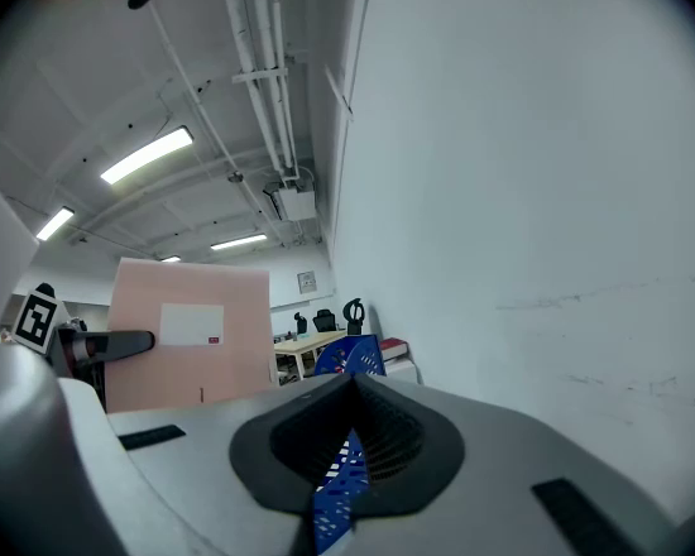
Comparing how far point [384, 196] and point [287, 125] are from the camera, the farther is point [287, 125].
Comparing how far point [325, 330] and point [276, 113] are from the camera, the farther is point [325, 330].
Point [308, 363] has a depth from the camera of 4.29 m.
From the viewpoint of this photo, point [260, 186] is 3.00 m away.
Seen from the camera, point [201, 255] lies at a depth of 4.75 m.
In the real scene, point [260, 186] and point [384, 196] are separated by 3.07 m, point to point.
